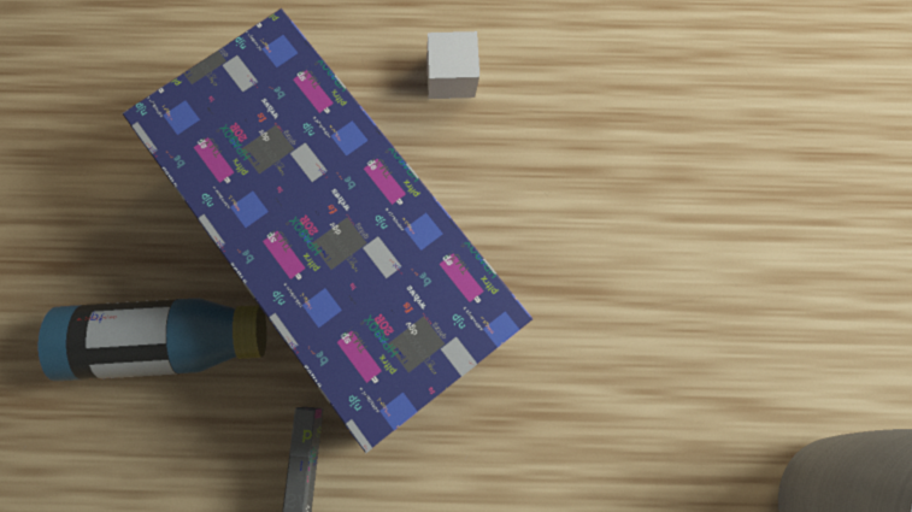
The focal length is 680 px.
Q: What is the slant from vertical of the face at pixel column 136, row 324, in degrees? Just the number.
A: 75
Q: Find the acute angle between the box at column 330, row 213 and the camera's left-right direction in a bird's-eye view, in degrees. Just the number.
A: 52
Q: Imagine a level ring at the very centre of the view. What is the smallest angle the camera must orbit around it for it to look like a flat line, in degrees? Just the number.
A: 78
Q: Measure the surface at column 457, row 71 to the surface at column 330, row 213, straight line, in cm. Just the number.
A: 14
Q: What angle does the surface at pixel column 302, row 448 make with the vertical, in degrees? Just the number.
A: 89
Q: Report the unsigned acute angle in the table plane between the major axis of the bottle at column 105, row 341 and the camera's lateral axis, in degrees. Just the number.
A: 4
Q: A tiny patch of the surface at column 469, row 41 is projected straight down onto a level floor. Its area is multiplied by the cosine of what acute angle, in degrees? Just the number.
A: 0
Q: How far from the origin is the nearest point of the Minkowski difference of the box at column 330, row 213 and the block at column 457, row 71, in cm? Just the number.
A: 6
